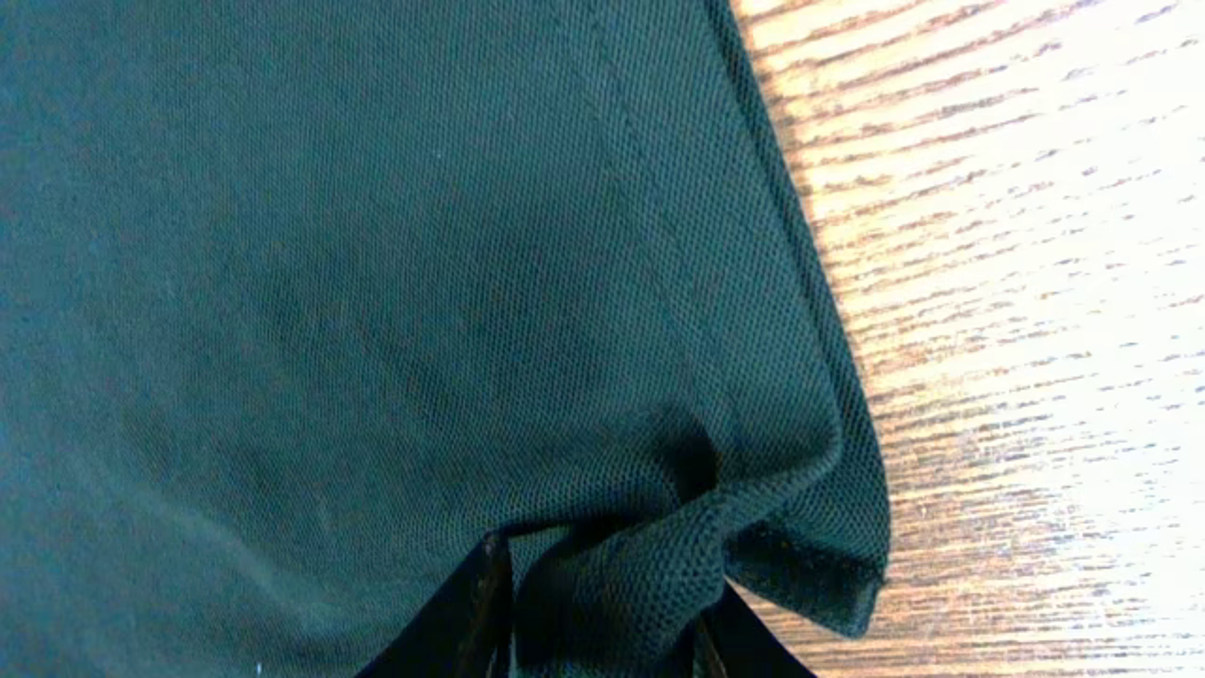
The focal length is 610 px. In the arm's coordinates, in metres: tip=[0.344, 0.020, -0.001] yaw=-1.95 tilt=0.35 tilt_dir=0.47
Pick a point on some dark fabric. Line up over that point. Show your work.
Dark fabric: at (417, 302)
Where the gripper would land: (604, 544)
Gap right in the image ≈ -0.035 m
Gap up in the image ≈ 0.038 m
Image right, in the arm's axes = (cos(yaw), sin(yaw)) = (cos(-1.95), sin(-1.95)) = (-0.370, -0.929)
Image up, in the arm's axes = (-sin(yaw), cos(yaw)) = (0.929, -0.370)
Move = gap right * image right + gap up * image up = -0.035 * (-0.370, -0.929) + 0.038 * (0.929, -0.370) = (0.048, 0.018) m
New position = tip + move = (0.344, 0.020) + (0.048, 0.018) = (0.392, 0.038) m
Length of the move = sqrt(0.048^2 + 0.018^2) = 0.051 m
Lined up before moving (within 0.02 m)? 0.051 >= 0.02, so no
